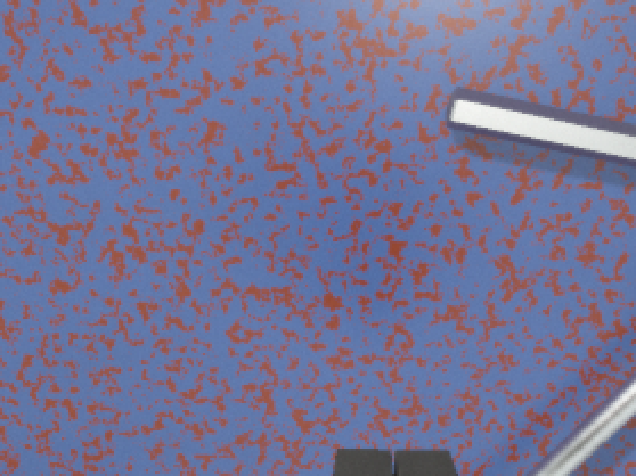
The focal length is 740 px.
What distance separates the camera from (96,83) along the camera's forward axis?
0.491 ft

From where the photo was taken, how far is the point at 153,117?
0.152m

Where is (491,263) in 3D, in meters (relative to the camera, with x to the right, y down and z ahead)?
(0.038, 0.006, 0.160)

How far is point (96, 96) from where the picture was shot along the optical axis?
15.0cm

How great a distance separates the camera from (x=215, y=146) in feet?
0.503

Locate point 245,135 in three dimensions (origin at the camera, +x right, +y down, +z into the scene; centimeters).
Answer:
(-1.5, -2.1, 15.2)

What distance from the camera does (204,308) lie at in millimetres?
165

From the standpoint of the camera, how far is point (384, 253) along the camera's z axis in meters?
0.160

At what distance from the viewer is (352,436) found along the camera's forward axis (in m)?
0.175

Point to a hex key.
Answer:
[600, 130]

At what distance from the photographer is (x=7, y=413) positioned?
17.5 cm
